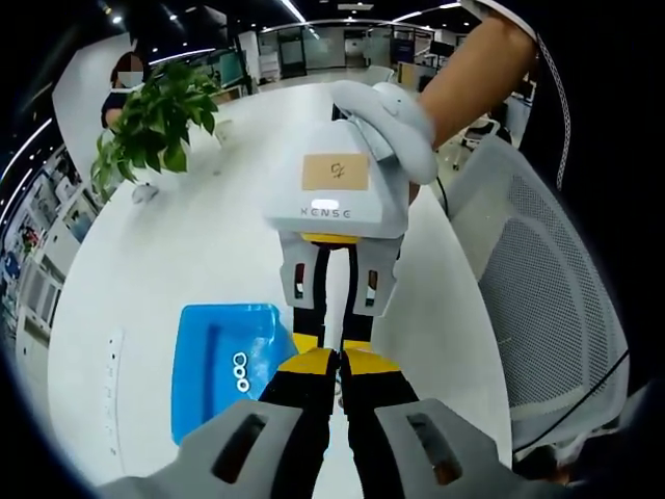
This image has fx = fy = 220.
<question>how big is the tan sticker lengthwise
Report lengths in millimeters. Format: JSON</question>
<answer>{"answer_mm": 25}</answer>
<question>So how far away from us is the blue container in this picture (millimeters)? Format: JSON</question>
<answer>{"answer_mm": 233}</answer>
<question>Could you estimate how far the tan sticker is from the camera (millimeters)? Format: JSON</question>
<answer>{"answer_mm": 81}</answer>
